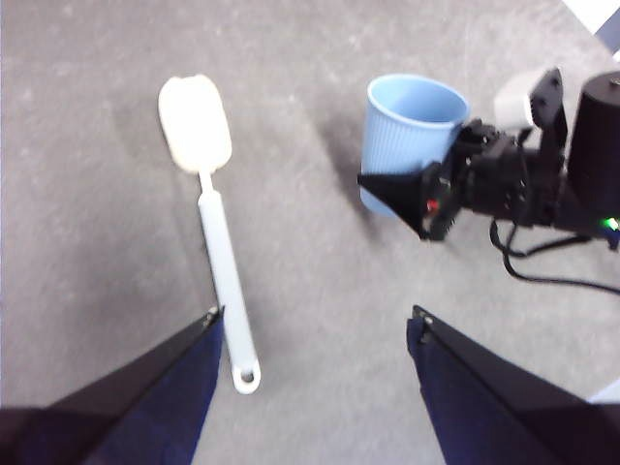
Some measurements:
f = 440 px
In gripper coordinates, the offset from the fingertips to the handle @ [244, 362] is 0.055m left, 0.137m down and 0.164m forward.
